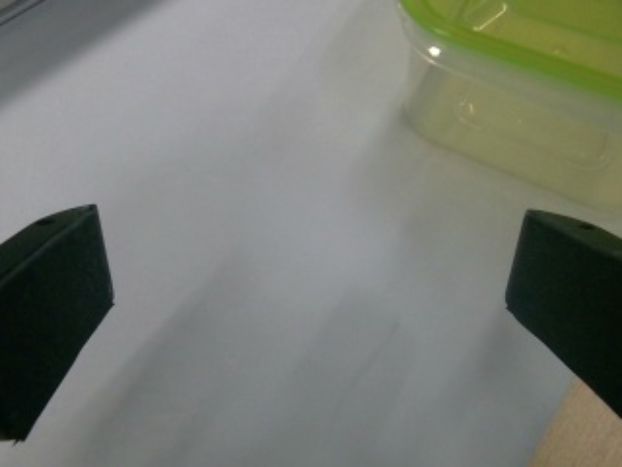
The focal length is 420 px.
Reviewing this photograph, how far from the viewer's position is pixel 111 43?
6.60 inches

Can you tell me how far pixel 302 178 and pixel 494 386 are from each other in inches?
3.29

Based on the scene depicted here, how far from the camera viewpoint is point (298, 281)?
127 millimetres

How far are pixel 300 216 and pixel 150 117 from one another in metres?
0.069

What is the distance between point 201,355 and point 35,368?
0.171 ft

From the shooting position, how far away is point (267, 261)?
5.07 inches

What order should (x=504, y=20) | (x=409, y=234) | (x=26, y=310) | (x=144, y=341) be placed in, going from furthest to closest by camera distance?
1. (x=504, y=20)
2. (x=409, y=234)
3. (x=144, y=341)
4. (x=26, y=310)

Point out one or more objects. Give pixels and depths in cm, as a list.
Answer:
- box [549,88]: 10.3 cm

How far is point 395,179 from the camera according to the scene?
0.476ft

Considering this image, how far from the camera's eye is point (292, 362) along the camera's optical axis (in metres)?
0.115

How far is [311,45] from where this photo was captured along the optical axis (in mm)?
172

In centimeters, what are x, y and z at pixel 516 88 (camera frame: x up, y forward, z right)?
(3.5, 10.6, 5.0)

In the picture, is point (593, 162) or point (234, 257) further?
point (593, 162)

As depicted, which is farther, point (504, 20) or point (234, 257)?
point (504, 20)

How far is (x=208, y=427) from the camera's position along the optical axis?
10.6 centimetres

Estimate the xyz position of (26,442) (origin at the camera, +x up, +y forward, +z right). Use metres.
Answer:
(-0.053, 0.101, -0.073)

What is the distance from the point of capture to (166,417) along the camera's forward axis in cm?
10.6

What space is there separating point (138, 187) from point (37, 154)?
41mm
